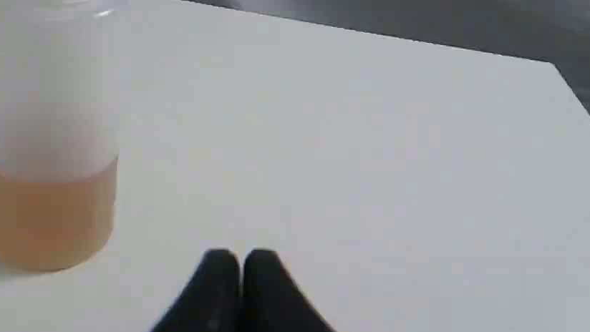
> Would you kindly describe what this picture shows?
A translucent container partly filled with amber liquid stands on a white tabletop, with dark gripper fingers visible at the bottom edge.
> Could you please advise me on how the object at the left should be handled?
Keep it upright and grip gently.
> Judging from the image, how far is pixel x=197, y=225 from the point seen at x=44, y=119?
approximately 5.3 inches
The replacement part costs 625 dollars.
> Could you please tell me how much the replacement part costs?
The replacement part costs 625 dollars.
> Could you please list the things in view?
Container of amber liquid, white tabletop, dark gripper fingers
